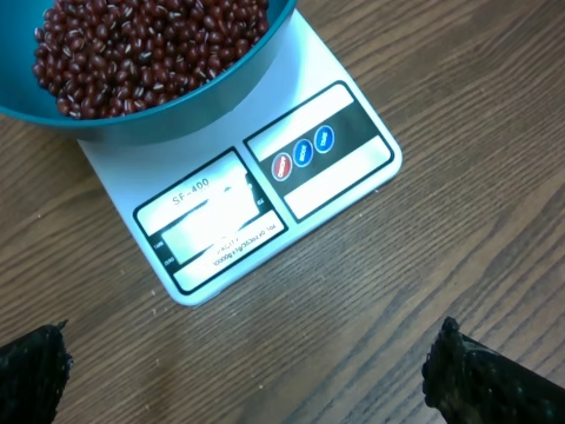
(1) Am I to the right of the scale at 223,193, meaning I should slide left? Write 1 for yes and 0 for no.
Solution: 1
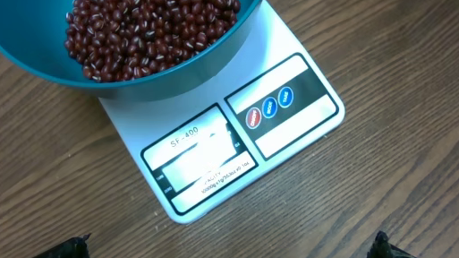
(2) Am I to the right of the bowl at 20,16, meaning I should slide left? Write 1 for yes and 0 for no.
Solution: 1
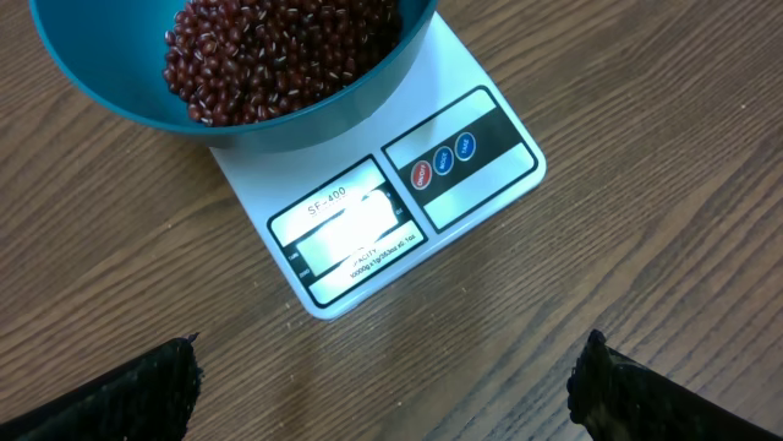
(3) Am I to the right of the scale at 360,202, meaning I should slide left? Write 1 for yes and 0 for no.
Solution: 1
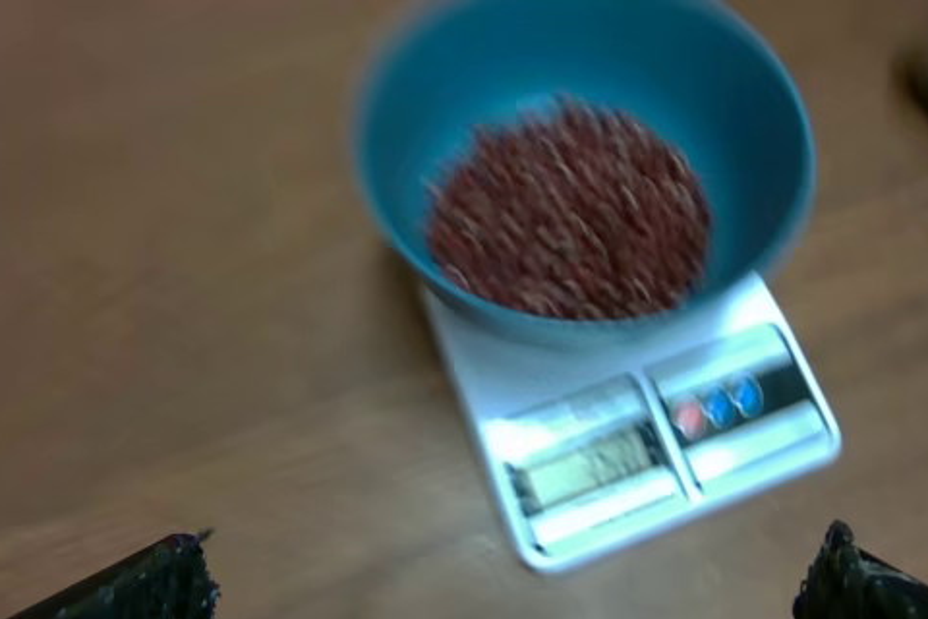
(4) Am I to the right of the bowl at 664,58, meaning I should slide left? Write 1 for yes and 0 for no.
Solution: 0
